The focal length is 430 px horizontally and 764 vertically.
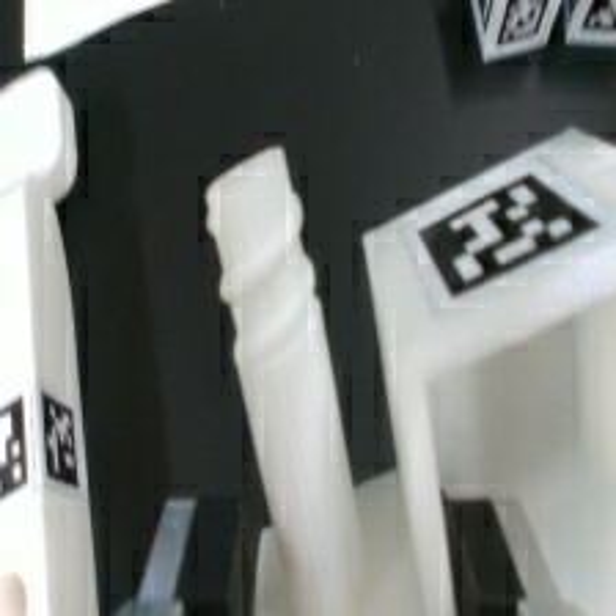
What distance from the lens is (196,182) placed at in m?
0.21

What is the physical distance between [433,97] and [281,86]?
0.07 metres

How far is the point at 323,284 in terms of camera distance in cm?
19.5

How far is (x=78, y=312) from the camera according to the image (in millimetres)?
202

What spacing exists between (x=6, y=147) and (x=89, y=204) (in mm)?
36

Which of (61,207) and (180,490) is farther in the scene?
(61,207)

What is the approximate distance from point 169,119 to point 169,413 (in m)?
0.08

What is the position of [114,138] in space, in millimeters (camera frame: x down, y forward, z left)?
(-46, 217, 99)

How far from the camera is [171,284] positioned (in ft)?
0.66

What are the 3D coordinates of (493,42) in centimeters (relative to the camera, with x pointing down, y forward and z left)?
(-6.7, 20.0, -8.3)

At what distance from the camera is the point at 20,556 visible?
15.4 cm

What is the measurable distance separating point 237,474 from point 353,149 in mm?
99

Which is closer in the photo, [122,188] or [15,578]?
[15,578]

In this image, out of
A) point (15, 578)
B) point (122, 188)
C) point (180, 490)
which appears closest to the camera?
point (15, 578)

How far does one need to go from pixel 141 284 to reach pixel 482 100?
167 mm

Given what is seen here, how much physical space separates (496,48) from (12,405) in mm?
221

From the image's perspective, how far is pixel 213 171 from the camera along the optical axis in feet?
0.69

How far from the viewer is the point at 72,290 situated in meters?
0.20

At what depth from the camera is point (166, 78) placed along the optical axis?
0.22m

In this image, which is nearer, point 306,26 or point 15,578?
point 15,578

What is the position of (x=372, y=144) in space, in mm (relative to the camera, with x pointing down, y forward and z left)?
(-42, 206, -29)

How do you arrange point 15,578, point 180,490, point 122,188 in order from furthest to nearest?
point 122,188 > point 180,490 > point 15,578

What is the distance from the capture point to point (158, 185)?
211 mm
